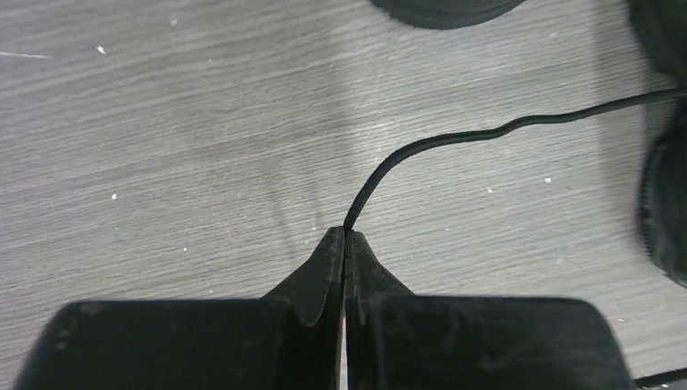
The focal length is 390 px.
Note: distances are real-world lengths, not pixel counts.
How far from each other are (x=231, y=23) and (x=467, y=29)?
0.373 ft

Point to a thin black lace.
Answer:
[472, 134]

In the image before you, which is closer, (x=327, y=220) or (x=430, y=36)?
(x=430, y=36)

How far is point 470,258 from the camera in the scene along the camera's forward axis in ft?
0.771

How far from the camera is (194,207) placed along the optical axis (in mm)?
211

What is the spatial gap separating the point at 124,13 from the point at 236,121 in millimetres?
67

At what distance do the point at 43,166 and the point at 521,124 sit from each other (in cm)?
24.9

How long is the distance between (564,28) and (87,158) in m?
0.250

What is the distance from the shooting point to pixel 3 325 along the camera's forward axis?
22.8 cm

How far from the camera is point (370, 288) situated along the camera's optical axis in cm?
8.6

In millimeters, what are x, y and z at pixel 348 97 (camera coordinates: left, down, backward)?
(-3, -49, -196)

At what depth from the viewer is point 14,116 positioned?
18.8cm

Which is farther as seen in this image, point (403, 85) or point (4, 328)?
point (4, 328)

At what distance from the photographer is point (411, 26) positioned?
186 mm

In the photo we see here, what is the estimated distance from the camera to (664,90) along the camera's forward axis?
20.6 centimetres

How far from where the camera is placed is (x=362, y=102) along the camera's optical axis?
19.8cm

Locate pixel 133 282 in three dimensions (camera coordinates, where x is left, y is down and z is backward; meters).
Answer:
(0.120, 0.050, -0.224)
